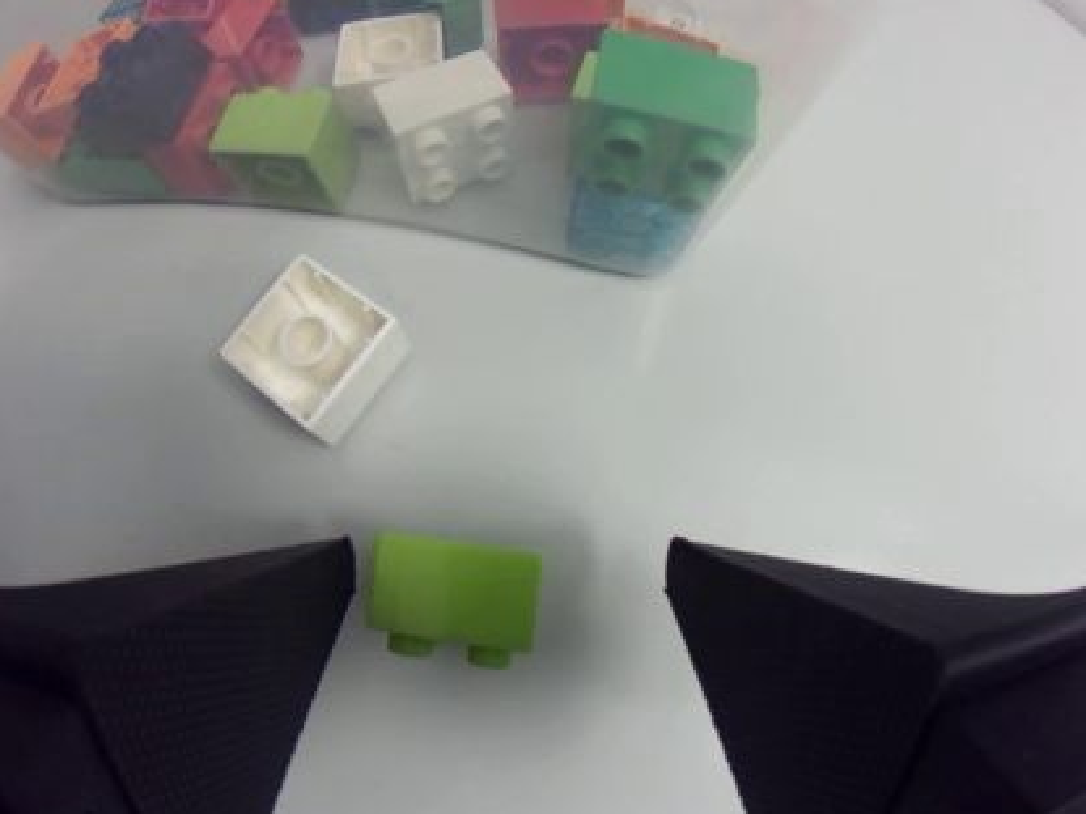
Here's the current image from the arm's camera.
**Question:** Work out how long the lime brick at 456,595 is. Tell me briefly.
**Answer:** Around 0.031 meters, longest side.

**Question:** Of the lime brick at 456,595 and the white brick at 312,349, which one is farther from the camera? Tell me briefly.
**Answer:** It's the white brick.

**Question:** What is the distance between the white brick at 312,349 and the lime brick at 456,595, measured point to point? Tell me briefly.
**Answer:** That's roughly 0.065 meters.

